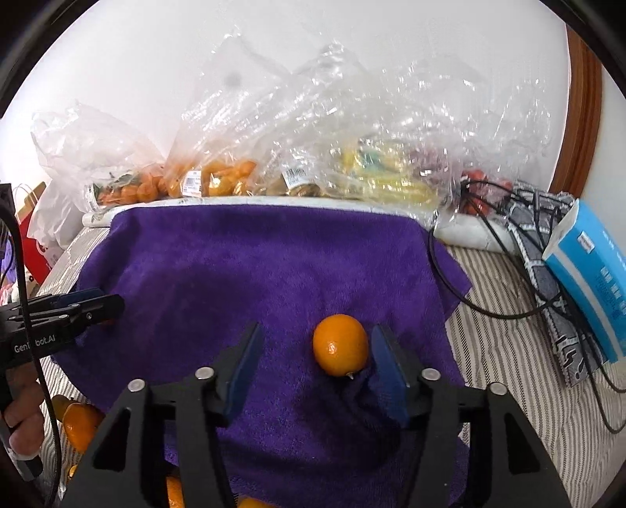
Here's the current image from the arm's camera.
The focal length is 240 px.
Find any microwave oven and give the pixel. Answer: not in view
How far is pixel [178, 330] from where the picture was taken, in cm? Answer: 15.9 cm
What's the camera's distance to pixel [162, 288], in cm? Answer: 18.9 cm
